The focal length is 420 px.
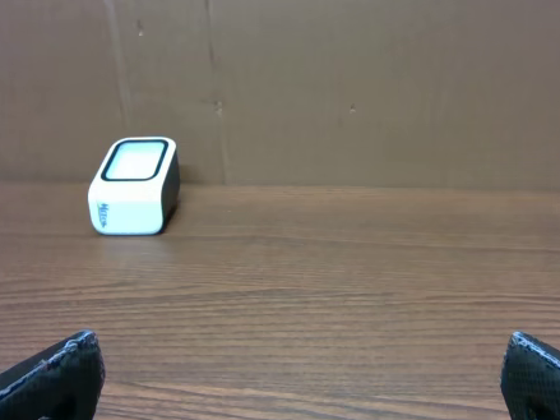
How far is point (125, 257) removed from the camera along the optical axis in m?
0.479

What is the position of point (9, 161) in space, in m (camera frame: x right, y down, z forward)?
(-0.451, -0.081, 0.707)

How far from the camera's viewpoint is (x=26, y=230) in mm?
546

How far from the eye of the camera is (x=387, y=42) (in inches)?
21.24

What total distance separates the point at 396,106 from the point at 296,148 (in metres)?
0.156

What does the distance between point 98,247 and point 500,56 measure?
56.4 cm

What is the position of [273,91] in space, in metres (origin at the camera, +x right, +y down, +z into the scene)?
(-0.008, -0.170, 0.589)

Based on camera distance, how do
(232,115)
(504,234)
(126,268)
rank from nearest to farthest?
(126,268) < (504,234) < (232,115)

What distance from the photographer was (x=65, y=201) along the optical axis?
2.045 ft

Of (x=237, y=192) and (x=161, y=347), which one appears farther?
(x=237, y=192)

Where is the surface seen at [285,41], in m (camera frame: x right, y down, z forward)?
(0.008, -0.229, 0.557)

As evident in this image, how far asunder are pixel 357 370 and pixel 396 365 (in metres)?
0.031

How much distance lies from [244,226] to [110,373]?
0.245 m

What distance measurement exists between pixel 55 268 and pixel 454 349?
0.413 meters

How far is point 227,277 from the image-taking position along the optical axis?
1.434 ft

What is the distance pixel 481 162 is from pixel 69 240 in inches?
22.39

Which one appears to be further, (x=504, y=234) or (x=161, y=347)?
(x=504, y=234)

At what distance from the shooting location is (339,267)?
0.442 metres

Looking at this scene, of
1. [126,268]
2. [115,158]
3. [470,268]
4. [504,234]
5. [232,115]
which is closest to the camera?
[470,268]

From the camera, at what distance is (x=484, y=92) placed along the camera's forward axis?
1.802 ft

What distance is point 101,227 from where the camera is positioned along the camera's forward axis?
519 millimetres

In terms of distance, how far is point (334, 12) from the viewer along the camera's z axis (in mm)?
532

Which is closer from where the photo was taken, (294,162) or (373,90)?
(373,90)
